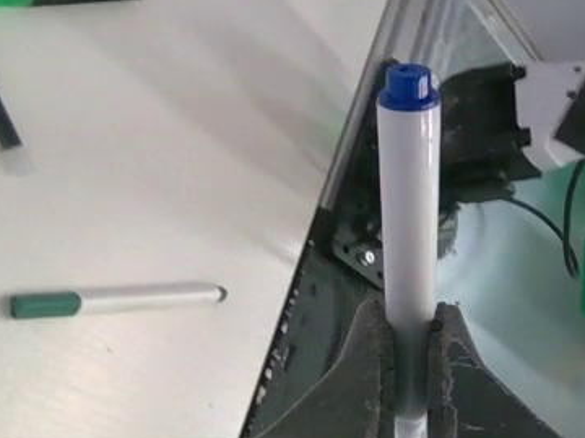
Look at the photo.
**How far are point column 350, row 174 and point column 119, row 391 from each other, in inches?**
approx 9.4 inches

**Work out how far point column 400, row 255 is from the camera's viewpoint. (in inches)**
4.5 inches, roughly.

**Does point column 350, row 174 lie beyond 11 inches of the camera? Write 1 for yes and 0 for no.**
1

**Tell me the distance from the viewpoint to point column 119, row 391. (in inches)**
It's about 15.9 inches away.

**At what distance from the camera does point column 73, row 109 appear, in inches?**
About 16.4 inches.

